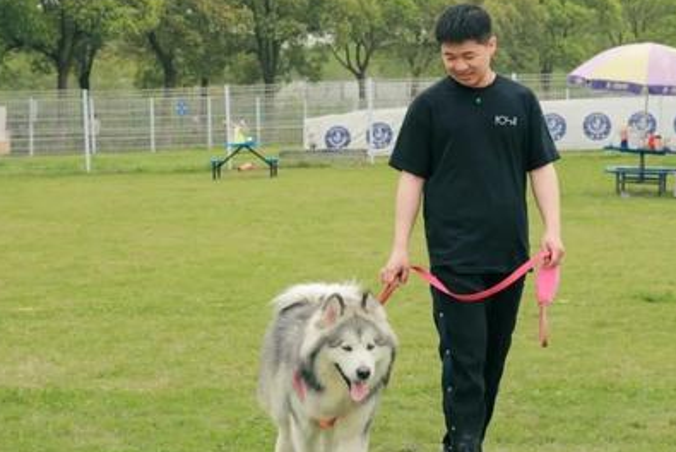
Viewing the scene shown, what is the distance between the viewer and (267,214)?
1785 cm

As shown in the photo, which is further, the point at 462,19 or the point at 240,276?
the point at 240,276

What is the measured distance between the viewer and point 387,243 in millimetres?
13979

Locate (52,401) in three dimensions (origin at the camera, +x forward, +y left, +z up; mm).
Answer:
(6923, 1598, -981)

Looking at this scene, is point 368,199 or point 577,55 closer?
point 368,199

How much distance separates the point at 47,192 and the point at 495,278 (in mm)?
19737

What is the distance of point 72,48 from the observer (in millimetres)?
45780

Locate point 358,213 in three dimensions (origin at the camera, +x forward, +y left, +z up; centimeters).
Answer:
(1775, -30, 19)

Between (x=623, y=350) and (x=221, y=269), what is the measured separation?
5036mm

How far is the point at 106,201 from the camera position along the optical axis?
21.3m

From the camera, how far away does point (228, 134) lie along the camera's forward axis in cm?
3147

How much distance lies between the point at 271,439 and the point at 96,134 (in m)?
27.4

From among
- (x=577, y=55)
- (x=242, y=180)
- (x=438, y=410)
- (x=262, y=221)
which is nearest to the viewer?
(x=438, y=410)

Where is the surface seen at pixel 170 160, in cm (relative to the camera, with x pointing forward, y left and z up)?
(3209, 437, 172)

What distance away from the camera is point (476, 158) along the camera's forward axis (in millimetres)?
4985

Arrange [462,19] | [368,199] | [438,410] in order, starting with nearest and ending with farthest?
1. [462,19]
2. [438,410]
3. [368,199]

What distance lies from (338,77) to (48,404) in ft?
201

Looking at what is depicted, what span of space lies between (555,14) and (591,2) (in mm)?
3206

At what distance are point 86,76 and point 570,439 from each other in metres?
44.5

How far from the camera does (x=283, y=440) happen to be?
5.56 m

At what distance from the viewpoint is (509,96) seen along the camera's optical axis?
5.05 metres

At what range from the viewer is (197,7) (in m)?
48.7

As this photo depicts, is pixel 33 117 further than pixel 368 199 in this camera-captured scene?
Yes
